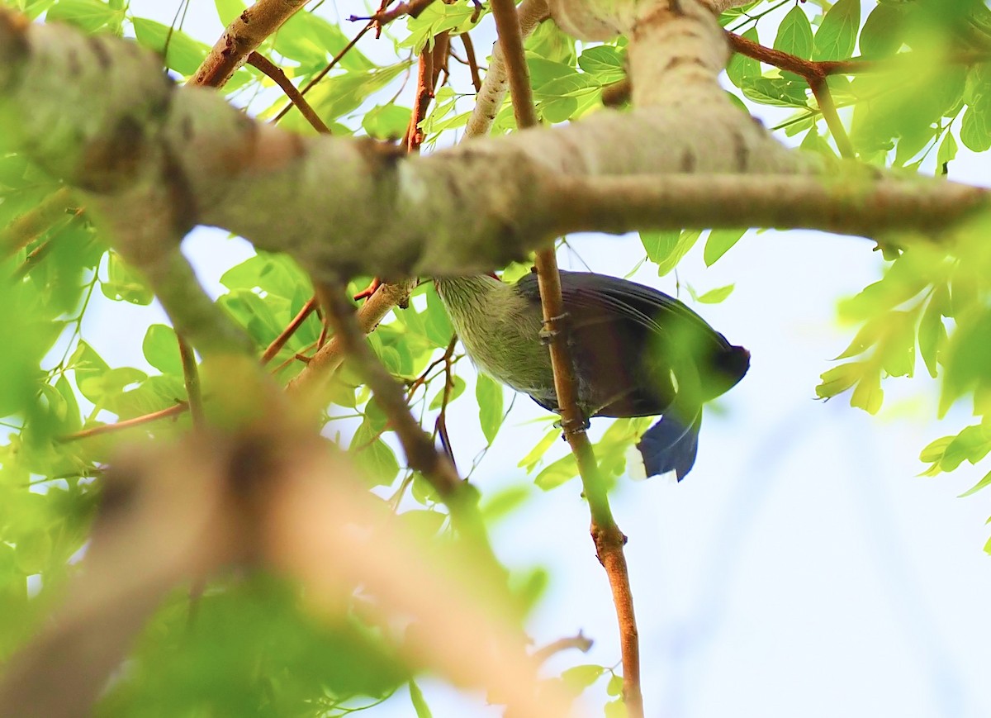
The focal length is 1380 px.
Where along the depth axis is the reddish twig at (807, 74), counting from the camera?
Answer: Roughly 903 mm from the viewpoint.
